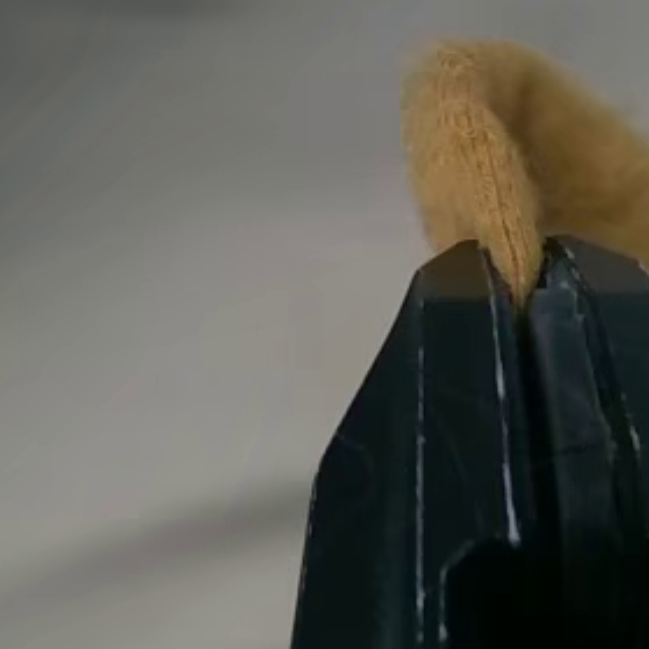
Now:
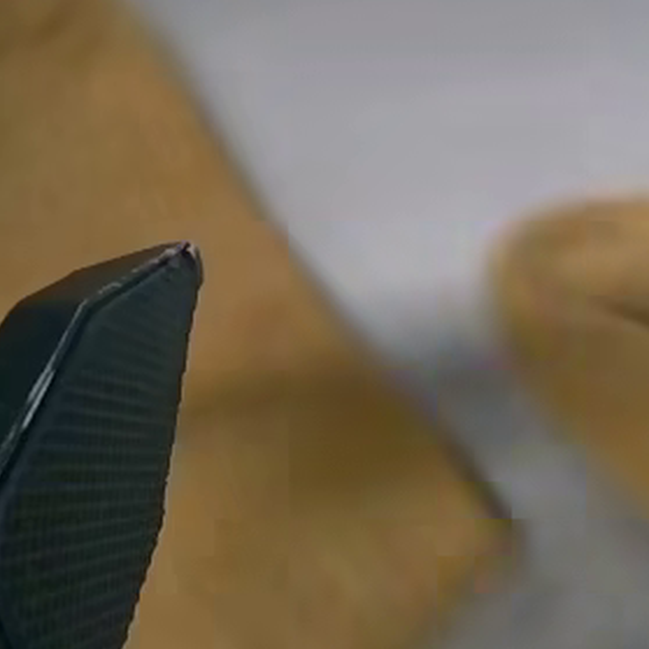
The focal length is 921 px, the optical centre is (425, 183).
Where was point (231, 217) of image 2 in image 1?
hidden
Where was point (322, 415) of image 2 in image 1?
out of view
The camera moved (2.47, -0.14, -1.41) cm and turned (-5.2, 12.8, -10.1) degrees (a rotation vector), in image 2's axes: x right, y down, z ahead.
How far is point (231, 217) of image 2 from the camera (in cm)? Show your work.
Match in image 1: hidden, so can't triangulate
Depth ≈ 16.6 cm
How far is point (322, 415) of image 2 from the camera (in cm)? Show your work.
Match in image 1: out of view, so can't triangulate
Depth ≈ 15.0 cm
